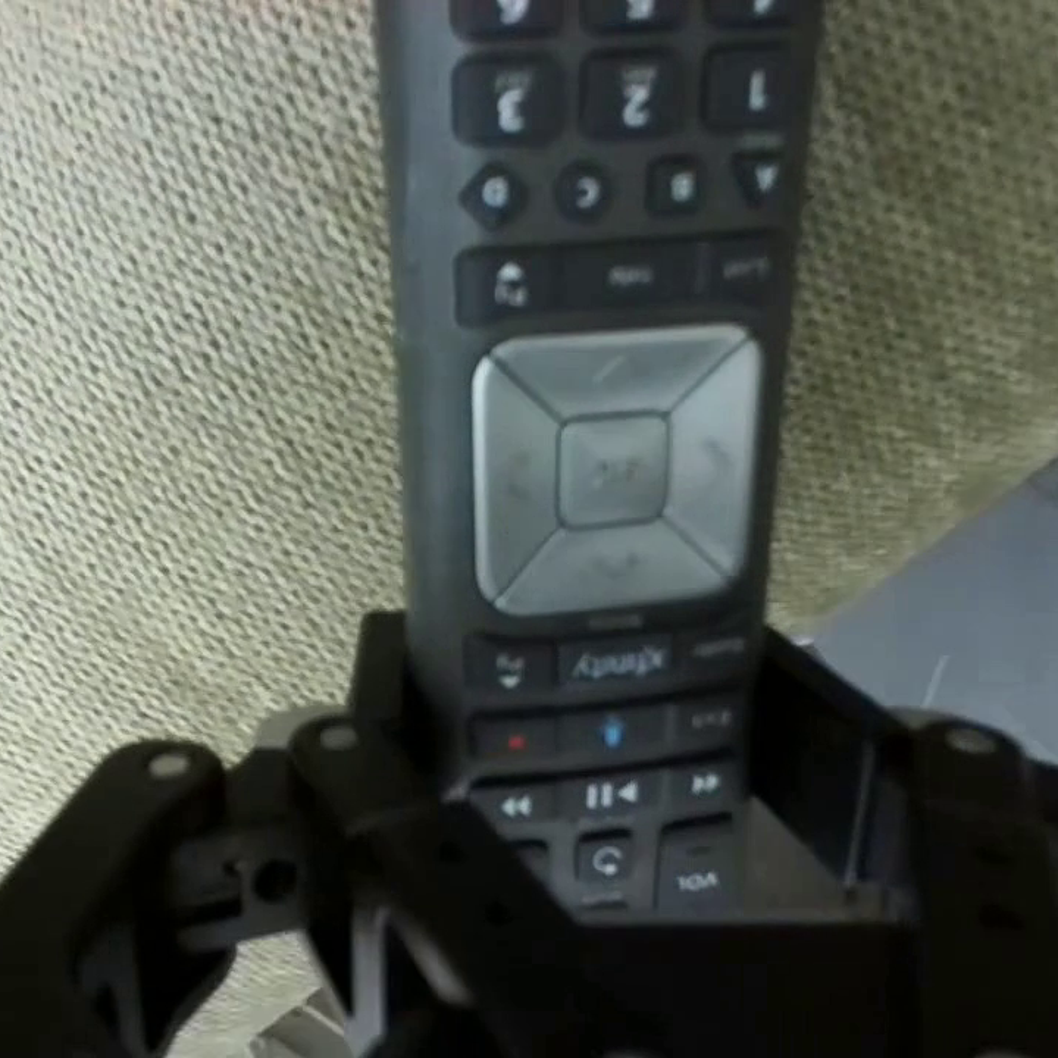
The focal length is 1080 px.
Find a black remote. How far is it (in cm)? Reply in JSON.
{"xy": [592, 119], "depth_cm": 11.5}
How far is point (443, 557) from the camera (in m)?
0.131
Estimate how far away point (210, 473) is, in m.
0.211
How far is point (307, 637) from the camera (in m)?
0.224
